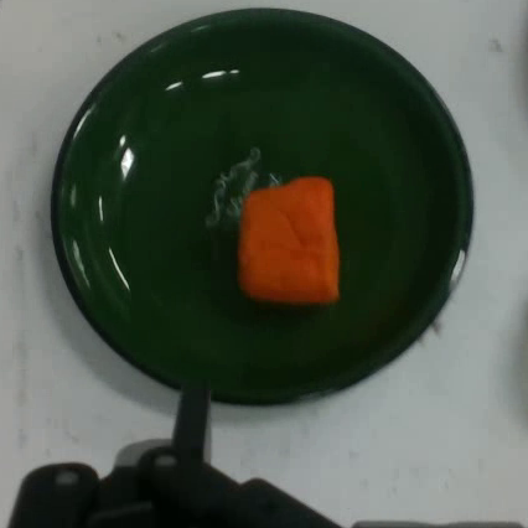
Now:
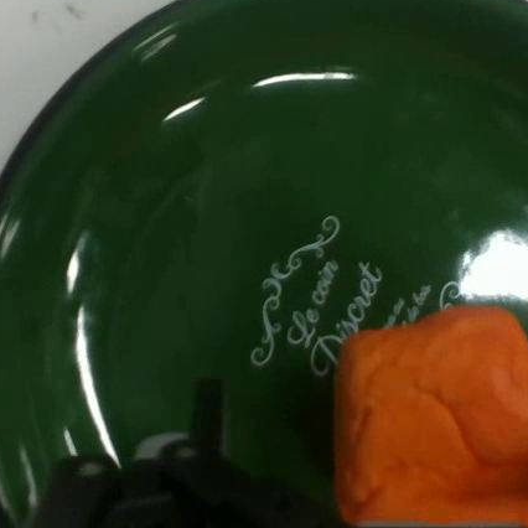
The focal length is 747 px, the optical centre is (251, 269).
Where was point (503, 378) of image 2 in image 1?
[313, 203]
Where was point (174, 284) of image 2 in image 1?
[166, 181]
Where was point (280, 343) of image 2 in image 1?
[223, 213]
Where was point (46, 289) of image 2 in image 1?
[97, 178]
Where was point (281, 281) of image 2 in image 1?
[226, 181]
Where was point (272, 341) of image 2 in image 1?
[218, 212]
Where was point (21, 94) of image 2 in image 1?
[89, 80]
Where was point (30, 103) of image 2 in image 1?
[93, 85]
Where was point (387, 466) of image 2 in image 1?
[257, 246]
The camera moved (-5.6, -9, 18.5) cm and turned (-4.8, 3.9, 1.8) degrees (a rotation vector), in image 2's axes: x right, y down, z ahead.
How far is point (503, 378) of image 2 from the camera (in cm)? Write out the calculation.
In image 1: (313, 203)
Lens distortion: small
With the camera's turn undone = (313, 203) rotated by (4.8, -3.9, -1.8) degrees = (259, 138)
Disparity in x = 259 − 503 = -244 px
Pixels from centre = 259 − 251 = 8 px
Depth = (focal length × move right − pixels from centre × move ahead) / disparity = (747 × (-5.6) − 8 × 18.5) / (-244) = (-4183.2 − 148) / (-244) = -4331.2 / (-244) = 17.8 cm
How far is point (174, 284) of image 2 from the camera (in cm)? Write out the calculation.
In image 1: (166, 181)
Lens distortion: small
With the camera's turn undone = (166, 181) rotated by (4.8, -3.9, -1.8) degrees = (109, 119)
Disparity in y = 119 − 284 = -165 px
Pixels from centre = 119 − 269 = -150 px
Depth = (focal length × move down − pixels from centre × move ahead) / disparity = (747 × (-9) − (-150) × 18.5) / (-165) = (-6723 − (-2775)) / (-165) = -3948 / (-165) = 23.9 cm
